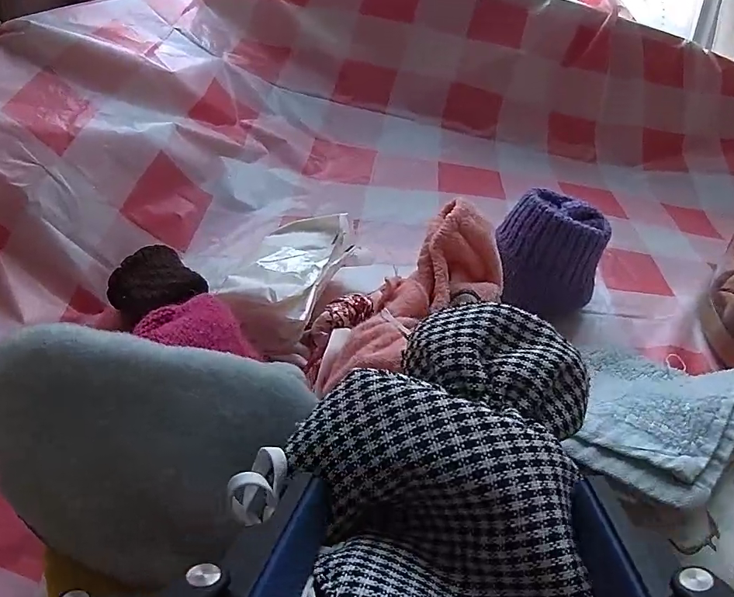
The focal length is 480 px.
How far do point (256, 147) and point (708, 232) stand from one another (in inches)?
16.42

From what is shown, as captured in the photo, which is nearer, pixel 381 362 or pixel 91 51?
pixel 381 362

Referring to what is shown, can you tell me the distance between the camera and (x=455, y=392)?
116mm

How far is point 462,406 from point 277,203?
28.5 cm

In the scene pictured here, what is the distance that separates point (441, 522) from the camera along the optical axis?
0.312ft

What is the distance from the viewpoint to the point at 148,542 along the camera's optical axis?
114 millimetres

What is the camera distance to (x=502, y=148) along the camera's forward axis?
448mm

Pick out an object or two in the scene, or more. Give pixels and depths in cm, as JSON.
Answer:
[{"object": "checked table", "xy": [92, 133], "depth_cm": 26.1}, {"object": "grey cushion", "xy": [131, 435], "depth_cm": 11.4}, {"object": "black-and-white houndstooth cloth", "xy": [457, 443], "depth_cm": 9.6}, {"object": "folded blue towel", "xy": [674, 420], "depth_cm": 13.9}]

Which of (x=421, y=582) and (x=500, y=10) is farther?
(x=500, y=10)

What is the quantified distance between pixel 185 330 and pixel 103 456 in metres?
0.052

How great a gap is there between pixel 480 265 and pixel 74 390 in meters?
0.171

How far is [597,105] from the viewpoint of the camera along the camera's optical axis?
0.442 metres

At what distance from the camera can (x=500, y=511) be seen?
0.089 m

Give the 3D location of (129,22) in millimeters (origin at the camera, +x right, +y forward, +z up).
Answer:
(-208, 317, 234)

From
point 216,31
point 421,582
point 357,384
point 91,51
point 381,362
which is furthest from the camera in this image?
point 216,31

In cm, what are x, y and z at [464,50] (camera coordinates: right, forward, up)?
(8.9, 43.9, 25.8)

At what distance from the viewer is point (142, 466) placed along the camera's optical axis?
11.4cm

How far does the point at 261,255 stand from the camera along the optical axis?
0.816 ft
